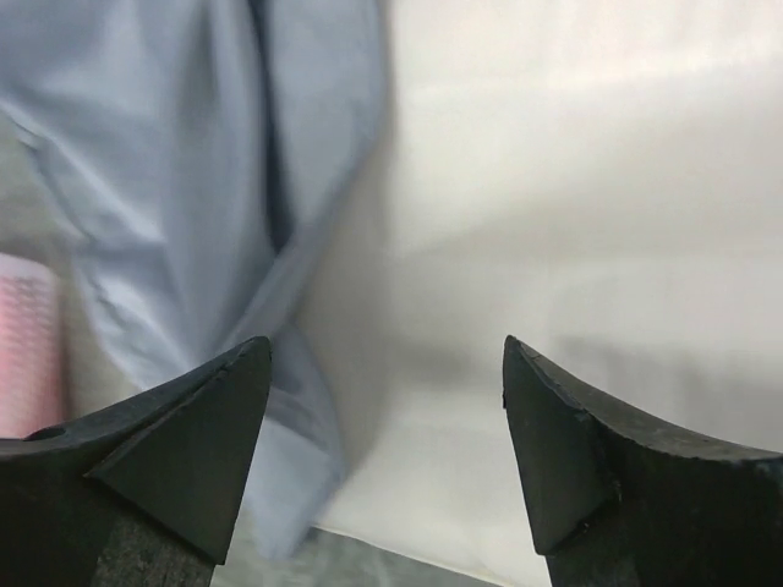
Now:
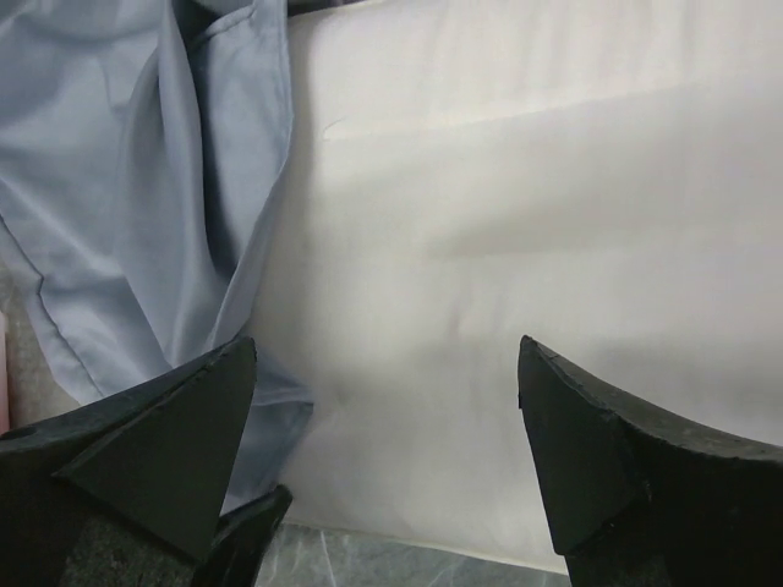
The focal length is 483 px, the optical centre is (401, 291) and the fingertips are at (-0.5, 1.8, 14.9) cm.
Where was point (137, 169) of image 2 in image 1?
[185, 129]
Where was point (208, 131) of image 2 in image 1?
[270, 85]
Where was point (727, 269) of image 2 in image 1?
out of view
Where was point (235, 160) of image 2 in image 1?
[301, 121]
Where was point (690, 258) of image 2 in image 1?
out of view
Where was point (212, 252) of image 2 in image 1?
[268, 228]
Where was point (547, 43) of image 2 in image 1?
out of view
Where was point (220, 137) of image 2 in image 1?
[284, 93]
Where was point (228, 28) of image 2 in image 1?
out of view
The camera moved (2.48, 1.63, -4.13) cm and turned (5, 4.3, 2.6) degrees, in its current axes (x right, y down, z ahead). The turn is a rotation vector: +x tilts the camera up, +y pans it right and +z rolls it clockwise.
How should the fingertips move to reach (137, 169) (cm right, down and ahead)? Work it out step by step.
In image 1: (185, 129)
Lens distortion: small, but there's too little parallax to triangulate reliably
Estimated depth ≈ 27.4 cm
Right of the camera ≈ -15.2 cm
Down from the camera ≈ -7.0 cm
From the fingertips = (right, down, depth) − fingertips = (-15.2, -7.0, 27.4) − (-0.5, 1.8, 14.9) = (-14.7, -8.8, 12.5) cm
Between the fingers? no
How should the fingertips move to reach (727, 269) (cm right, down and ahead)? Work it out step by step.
In image 1: out of view, so can't triangulate
Estimated depth ≈ 17.3 cm
Right of the camera = (x − centre x) × depth ÷ focal length = (727 − 401) × 17.3 ÷ 483 = 11.7 cm
Down from the camera = (y − centre y) × depth ÷ focal length = (269 − 291) × 17.3 ÷ 483 = -0.8 cm
From the fingertips = (right, down, depth) − fingertips = (11.7, -0.8, 17.3) − (-0.5, 1.8, 14.9) = (12.2, -2.6, 2.4) cm
Between the fingers? no
